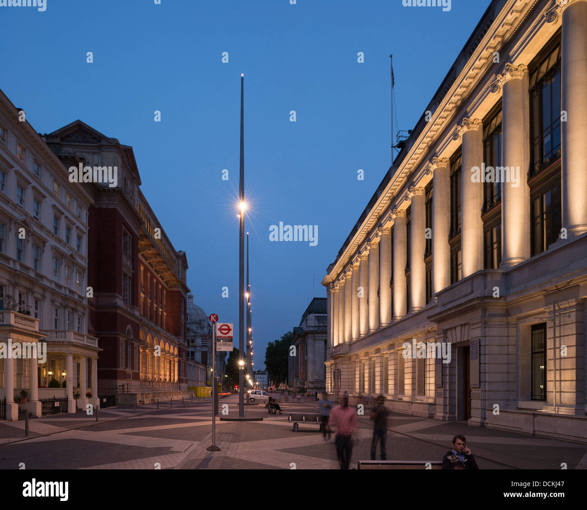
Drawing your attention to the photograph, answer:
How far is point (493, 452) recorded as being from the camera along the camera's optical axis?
17.4 m

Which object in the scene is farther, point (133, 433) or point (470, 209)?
point (470, 209)

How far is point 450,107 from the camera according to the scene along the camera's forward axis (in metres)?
34.4

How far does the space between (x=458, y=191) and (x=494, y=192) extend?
6.33 metres

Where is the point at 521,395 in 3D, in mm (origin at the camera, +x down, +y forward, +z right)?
(5731, 25672, 9311)

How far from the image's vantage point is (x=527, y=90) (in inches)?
1094

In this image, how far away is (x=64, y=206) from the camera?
52.4 m

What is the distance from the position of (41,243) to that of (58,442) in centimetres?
2821

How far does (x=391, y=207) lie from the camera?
2035 inches

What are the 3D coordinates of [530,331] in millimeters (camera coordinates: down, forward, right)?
(3161, 26094, 9858)

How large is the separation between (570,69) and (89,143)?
55.0 meters

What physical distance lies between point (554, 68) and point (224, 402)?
59382mm

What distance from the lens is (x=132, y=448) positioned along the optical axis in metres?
19.8

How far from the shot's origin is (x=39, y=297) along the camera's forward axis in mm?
46156

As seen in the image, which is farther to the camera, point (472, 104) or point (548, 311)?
point (472, 104)

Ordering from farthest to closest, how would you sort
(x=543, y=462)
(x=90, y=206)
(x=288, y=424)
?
1. (x=90, y=206)
2. (x=288, y=424)
3. (x=543, y=462)

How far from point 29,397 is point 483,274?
91.1 ft

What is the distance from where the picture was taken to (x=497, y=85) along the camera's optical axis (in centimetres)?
2864

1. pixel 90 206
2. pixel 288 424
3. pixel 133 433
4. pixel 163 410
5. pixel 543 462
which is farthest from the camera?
pixel 90 206

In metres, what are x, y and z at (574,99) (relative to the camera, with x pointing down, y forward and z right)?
(-5.47, 22.02, 9.85)

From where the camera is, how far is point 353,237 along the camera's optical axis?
2650 inches

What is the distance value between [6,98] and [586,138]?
109 ft

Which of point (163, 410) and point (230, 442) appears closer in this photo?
point (230, 442)
